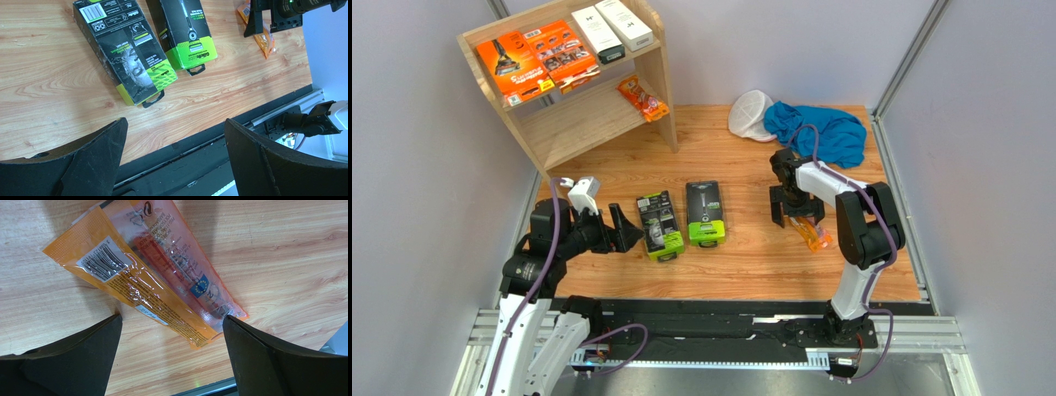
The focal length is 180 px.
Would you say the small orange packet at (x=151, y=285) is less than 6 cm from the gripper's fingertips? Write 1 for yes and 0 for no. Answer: 1
